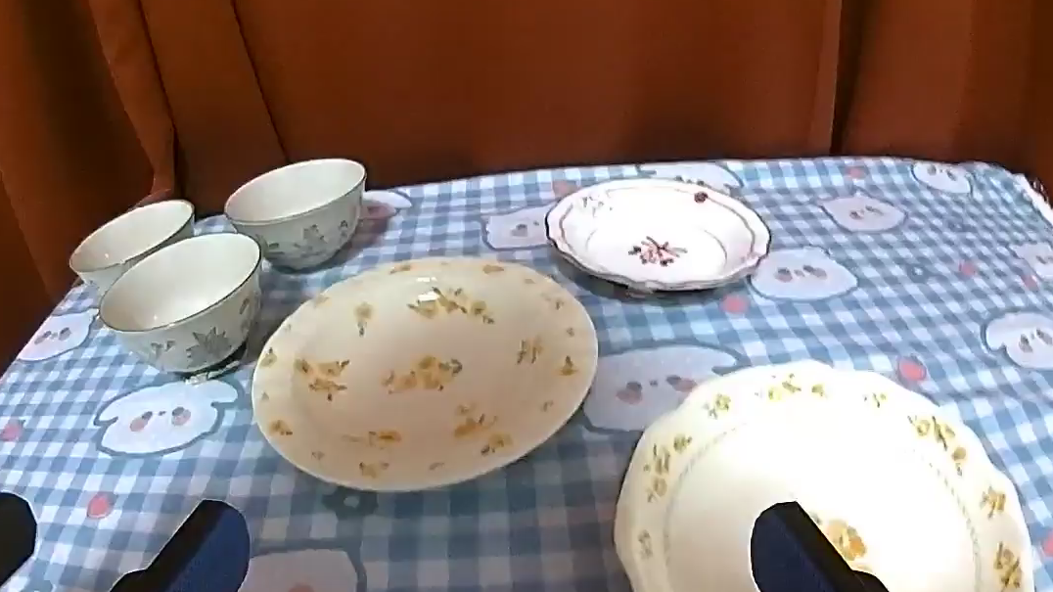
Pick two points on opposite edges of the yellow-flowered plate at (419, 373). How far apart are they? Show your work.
Physical size: about 20.1 cm
Opposite edges: (253, 402), (596, 345)
Size in pixels = sqrt((596 - 253)^2 + (402 - 345)^2) = 348 px
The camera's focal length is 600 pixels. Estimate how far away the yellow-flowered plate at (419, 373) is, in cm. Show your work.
Distance from the camera = focal length * physical size / size in pixels = 600 * 20.1 / 348 = 34.7 cm
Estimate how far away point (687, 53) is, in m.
0.543
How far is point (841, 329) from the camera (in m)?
0.386
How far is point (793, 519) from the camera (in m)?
0.090
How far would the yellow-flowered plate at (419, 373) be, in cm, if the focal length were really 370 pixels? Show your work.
Distance from the camera = focal length * physical size / size in pixels = 370 * 20.1 / 348 = 21.4 cm
